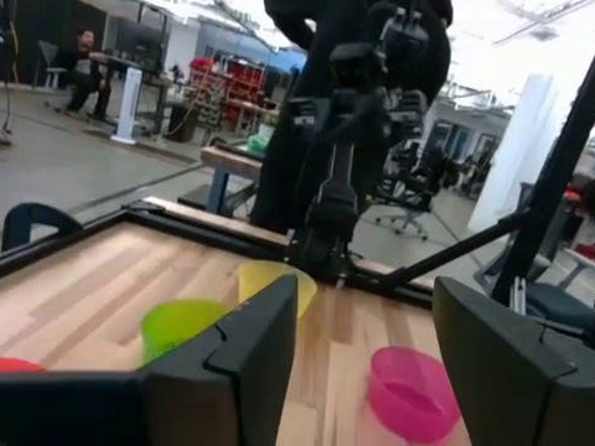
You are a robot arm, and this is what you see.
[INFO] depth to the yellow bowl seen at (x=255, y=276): 0.61 m
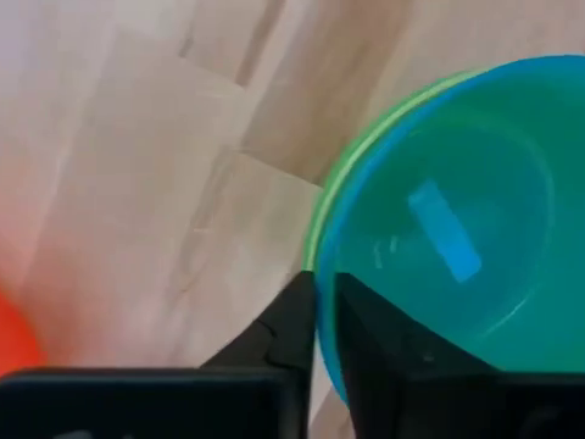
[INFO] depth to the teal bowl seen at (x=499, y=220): 0.14 m
